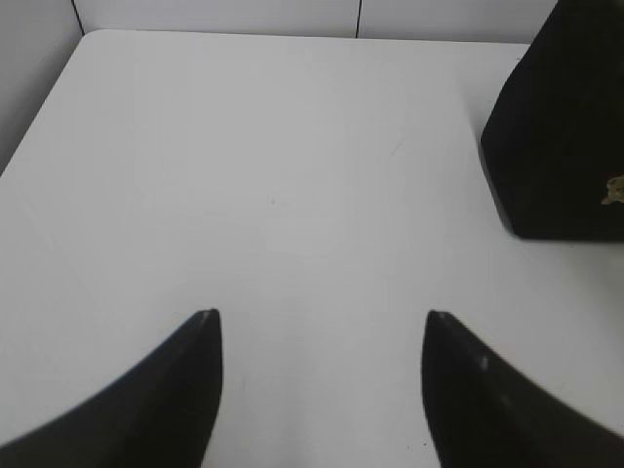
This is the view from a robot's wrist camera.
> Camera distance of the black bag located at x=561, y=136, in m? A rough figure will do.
About 0.36 m
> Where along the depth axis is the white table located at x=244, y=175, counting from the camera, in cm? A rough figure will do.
About 47 cm
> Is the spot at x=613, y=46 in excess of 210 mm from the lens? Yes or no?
Yes
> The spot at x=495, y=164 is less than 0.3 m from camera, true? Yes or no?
No
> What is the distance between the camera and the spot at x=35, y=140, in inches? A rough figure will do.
About 20 in
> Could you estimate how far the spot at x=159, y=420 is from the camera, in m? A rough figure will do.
About 0.08 m
